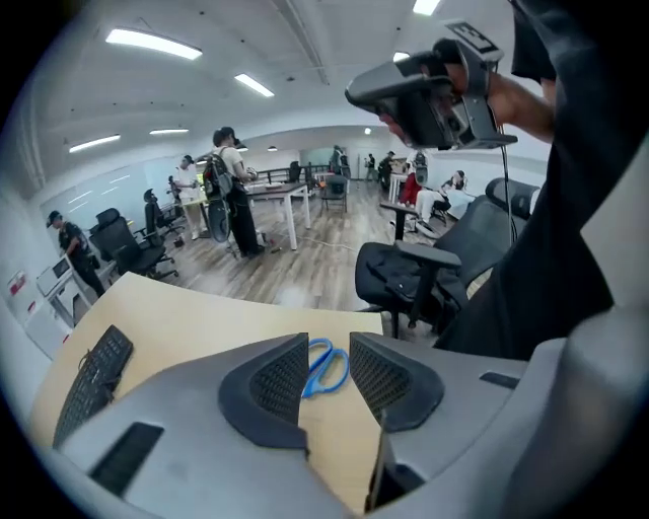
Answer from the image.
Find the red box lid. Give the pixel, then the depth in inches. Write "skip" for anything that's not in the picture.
skip
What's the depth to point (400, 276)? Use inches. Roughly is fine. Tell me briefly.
Point (400, 276) sits 27 inches from the camera.
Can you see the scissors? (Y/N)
Y
